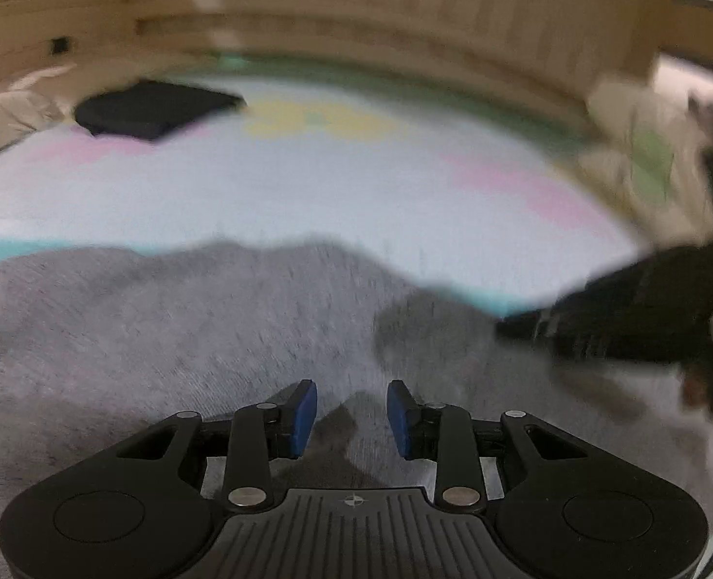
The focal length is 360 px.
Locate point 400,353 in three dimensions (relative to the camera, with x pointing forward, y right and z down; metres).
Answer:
(0.191, 0.024, 0.034)

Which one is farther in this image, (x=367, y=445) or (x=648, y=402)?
(x=648, y=402)

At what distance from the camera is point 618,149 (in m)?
0.529

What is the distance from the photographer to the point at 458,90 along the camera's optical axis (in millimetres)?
980

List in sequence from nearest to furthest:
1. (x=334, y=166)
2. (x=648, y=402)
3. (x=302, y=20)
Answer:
(x=648, y=402)
(x=334, y=166)
(x=302, y=20)

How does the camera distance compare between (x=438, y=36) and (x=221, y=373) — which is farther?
(x=438, y=36)

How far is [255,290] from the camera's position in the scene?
0.703ft

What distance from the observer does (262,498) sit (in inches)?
2.29

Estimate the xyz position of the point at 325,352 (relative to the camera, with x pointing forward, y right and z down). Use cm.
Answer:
(18.5, -1.6, 3.3)

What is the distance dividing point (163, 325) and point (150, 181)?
0.208 m

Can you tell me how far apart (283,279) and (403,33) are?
1.039 m

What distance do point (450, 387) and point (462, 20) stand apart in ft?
3.781

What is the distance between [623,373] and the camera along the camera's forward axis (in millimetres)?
218

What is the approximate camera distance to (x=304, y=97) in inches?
26.31

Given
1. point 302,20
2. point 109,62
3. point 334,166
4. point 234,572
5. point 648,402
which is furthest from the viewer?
point 302,20

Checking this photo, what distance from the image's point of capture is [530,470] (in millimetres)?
63

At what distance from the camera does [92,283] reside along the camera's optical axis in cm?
18.5

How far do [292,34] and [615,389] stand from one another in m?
1.167

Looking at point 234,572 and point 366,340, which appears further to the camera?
point 366,340

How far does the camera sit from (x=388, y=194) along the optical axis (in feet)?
1.170

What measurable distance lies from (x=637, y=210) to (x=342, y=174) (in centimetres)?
52.3

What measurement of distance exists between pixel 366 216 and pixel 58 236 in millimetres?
272

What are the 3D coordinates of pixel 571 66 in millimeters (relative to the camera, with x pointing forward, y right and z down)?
(875, 716, -752)
